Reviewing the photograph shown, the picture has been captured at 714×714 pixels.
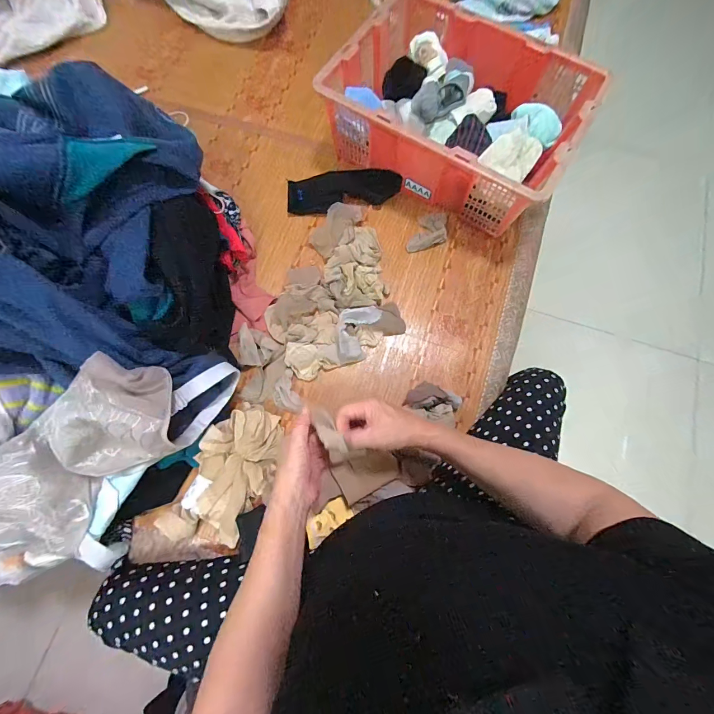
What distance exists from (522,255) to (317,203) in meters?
0.442

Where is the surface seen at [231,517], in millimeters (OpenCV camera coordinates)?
(-198, 253, 523)

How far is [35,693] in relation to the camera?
0.809m

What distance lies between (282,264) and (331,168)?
0.844 ft

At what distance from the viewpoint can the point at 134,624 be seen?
0.452 metres

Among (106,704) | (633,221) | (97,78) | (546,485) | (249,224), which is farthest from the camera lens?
(633,221)

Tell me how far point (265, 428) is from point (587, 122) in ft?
2.471

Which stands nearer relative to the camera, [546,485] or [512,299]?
[546,485]

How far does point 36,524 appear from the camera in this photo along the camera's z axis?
1.436 feet

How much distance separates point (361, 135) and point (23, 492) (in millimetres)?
779

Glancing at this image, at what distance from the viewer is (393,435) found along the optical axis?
42.6cm

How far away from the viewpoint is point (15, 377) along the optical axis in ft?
1.445

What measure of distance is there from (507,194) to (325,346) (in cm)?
41.9

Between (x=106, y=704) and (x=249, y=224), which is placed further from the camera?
(x=106, y=704)

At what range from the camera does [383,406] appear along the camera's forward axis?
0.444 m

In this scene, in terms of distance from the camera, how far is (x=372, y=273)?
66.6 centimetres

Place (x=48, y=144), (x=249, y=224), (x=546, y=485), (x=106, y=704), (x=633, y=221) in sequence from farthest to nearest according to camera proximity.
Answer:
(x=633, y=221), (x=106, y=704), (x=249, y=224), (x=48, y=144), (x=546, y=485)

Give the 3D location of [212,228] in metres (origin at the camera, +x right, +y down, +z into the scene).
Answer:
(-0.254, -0.226, 0.583)

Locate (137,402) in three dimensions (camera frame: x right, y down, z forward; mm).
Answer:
(-286, 59, 433)

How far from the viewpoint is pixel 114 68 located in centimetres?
81.5

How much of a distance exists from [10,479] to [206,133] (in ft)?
2.454

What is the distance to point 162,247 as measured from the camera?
501mm

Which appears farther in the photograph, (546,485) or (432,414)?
(432,414)
